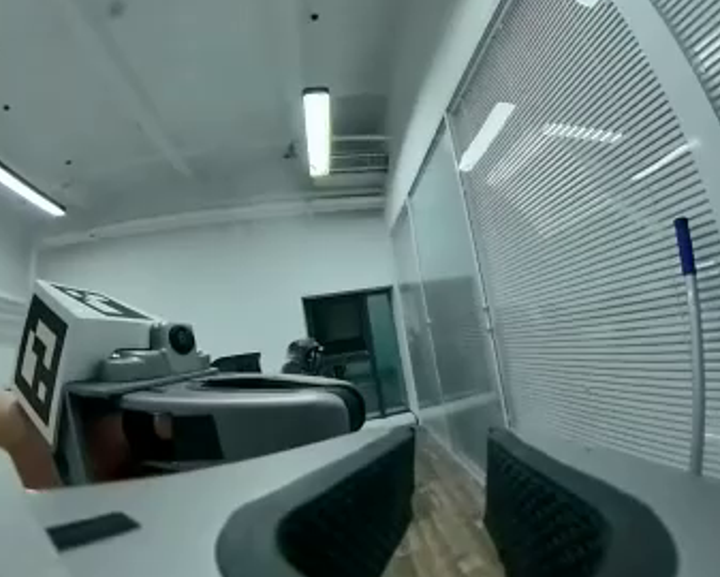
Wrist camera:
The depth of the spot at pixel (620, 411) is 0.76 metres.
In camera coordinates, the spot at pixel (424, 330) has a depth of 3.10 metres.
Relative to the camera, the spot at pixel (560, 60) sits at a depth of 0.78 metres.
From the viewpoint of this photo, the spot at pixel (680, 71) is 0.39 metres away.
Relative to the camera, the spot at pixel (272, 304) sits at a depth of 4.30 metres.
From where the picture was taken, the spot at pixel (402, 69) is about 2.59 metres away.
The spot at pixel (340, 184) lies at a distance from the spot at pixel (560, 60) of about 3.64 metres.
